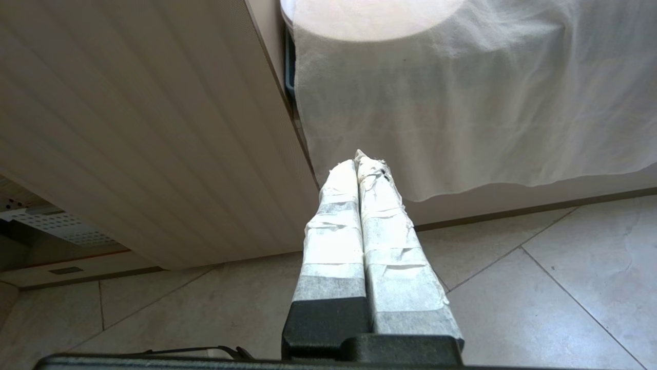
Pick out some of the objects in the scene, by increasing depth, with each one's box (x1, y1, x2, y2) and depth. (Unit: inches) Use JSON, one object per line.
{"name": "beige cabinet door", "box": [0, 0, 317, 269], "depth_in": 15.6}
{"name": "white cloth", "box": [294, 0, 657, 201], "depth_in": 15.6}
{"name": "white perforated basket", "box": [0, 207, 117, 247], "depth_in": 26.4}

